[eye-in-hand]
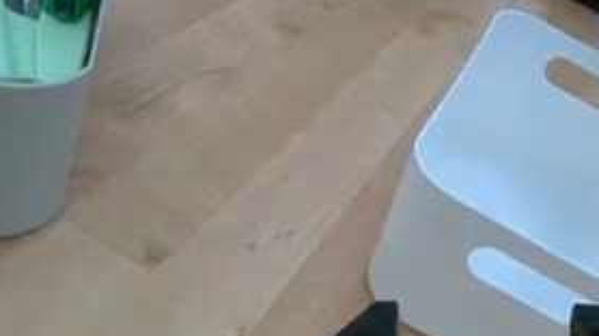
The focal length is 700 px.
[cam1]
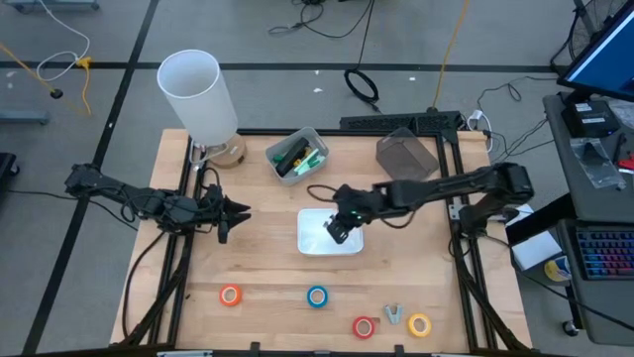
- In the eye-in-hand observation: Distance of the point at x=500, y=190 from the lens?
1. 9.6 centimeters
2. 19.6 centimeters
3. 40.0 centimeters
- 3.
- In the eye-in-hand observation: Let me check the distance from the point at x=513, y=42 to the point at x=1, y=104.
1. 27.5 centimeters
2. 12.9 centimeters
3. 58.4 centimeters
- 1.
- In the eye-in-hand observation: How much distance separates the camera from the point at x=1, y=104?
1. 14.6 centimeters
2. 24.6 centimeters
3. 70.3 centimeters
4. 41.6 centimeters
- 2.
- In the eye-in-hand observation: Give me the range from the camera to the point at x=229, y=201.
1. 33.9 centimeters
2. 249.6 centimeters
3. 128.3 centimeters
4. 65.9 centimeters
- 1.
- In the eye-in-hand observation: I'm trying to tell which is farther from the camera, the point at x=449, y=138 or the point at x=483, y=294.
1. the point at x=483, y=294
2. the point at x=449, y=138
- 2.
